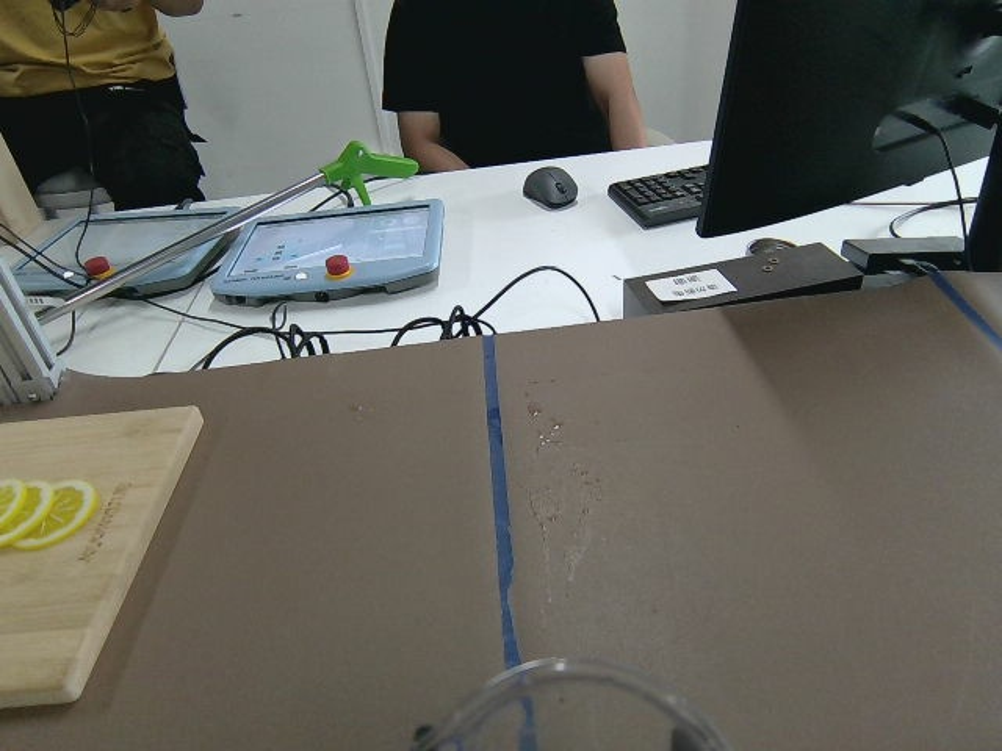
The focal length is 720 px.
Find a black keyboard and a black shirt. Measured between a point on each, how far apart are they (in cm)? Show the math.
Black keyboard: pixel (655, 199), depth ≈ 104.5 cm
Black shirt: pixel (495, 66), depth ≈ 144.5 cm
Difference in the image plane ≈ 43.1 cm
Depth difference = 144.5 - 104.5 = 40.0 cm
Total distance = sqrt(difference in the image plane^2 + depth difference^2) = sqrt(43.1^2 + 40.0^2) = 58.8 cm
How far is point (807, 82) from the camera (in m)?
0.605
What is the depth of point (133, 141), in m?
1.361
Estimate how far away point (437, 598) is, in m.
0.424
